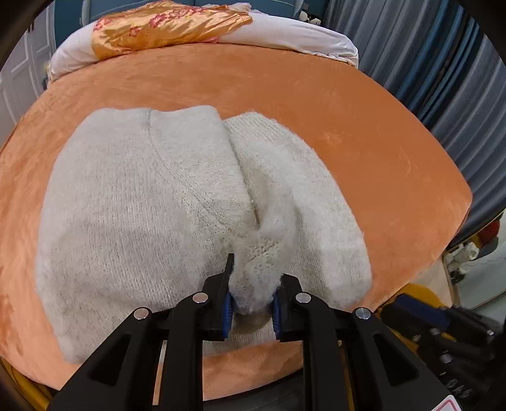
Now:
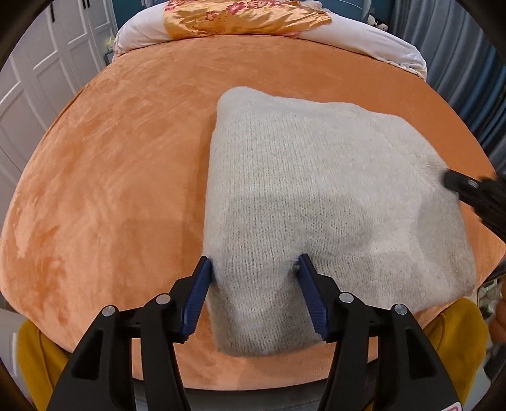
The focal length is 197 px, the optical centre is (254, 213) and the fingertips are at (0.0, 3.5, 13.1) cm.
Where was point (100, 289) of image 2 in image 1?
[34, 319]
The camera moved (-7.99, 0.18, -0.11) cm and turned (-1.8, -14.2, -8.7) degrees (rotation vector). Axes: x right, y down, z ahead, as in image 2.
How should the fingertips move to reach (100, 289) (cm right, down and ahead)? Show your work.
Match in image 1: (34, 319)
Lens distortion: too large to triangulate
Estimated depth ≈ 14.7 cm
Right of the camera ≈ -16.2 cm
Down from the camera ≈ 8.0 cm
Offset = (right, down, depth) - fingertips = (-16.2, 8.0, 14.7) - (0.0, 3.5, 13.1) = (-16.2, 4.5, 1.6) cm
Between the fingers? no
